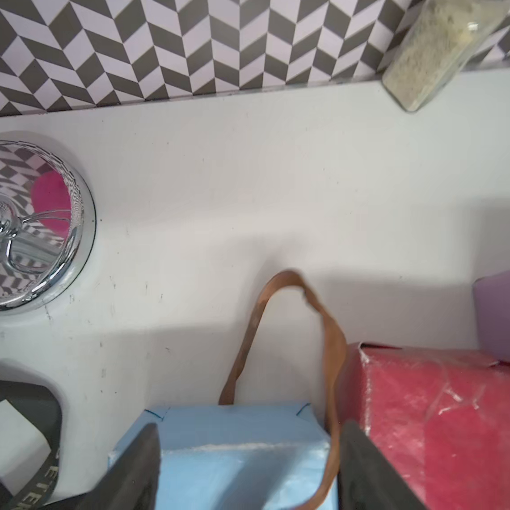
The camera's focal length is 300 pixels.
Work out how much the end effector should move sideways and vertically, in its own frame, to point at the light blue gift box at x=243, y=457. 10 millimetres right and 92 millimetres down
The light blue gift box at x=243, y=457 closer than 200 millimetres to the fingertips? yes
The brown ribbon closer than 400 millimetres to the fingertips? yes
